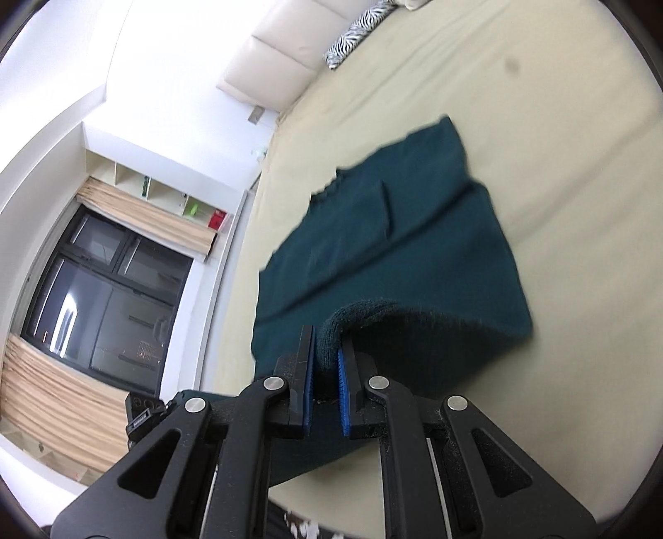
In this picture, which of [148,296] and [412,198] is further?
[148,296]

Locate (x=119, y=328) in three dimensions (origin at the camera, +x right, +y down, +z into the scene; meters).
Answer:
(-2.221, 0.627, 2.038)

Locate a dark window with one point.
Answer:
[104,299]

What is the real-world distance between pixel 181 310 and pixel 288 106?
7.402 ft

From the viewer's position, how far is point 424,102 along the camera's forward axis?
1.258 feet

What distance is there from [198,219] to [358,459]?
9.632 feet

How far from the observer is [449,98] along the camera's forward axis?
13.04 inches

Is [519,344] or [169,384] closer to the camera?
[519,344]

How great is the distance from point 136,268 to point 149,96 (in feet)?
6.129

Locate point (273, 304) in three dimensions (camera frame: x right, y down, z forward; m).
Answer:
(-0.118, 0.073, 0.542)

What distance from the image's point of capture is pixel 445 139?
1.010 ft

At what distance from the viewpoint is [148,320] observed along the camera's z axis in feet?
7.444

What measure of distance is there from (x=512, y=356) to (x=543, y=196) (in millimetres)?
155

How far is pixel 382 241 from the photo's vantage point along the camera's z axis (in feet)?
1.132

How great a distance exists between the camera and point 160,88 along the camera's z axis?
1.569 metres

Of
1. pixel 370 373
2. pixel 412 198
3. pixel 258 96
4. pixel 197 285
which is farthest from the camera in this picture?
pixel 197 285

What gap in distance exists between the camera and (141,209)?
7.363 feet

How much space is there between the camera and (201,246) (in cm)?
256.5
